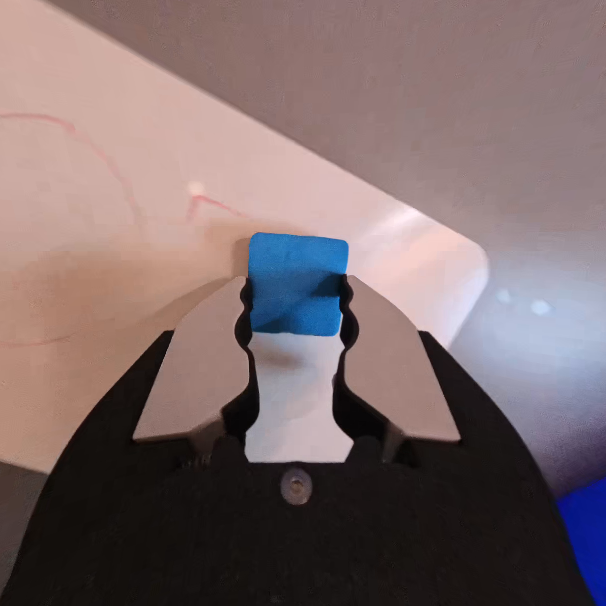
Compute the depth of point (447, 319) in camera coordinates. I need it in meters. 0.168 meters
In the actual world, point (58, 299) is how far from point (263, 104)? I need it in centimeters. 15.0 centimeters
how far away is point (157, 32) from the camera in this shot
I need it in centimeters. 12.3 centimeters
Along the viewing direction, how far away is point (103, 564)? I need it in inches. 1.6 inches
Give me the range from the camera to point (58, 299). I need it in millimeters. 142 millimeters
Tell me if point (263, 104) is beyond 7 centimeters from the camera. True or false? true
